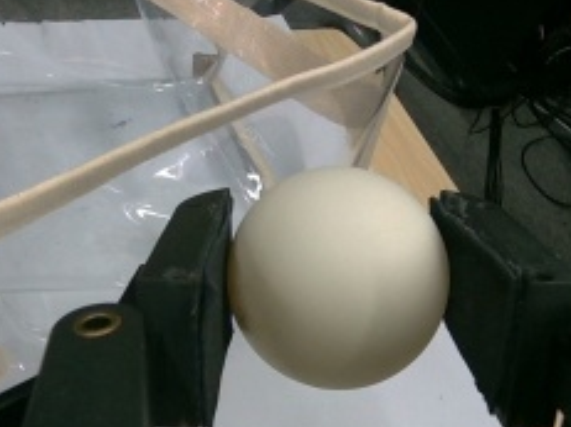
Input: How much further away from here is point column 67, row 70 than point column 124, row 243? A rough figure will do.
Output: 6cm
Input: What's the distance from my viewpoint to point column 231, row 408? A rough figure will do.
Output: 31cm
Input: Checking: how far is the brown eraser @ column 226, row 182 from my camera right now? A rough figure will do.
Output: brown eraser not visible
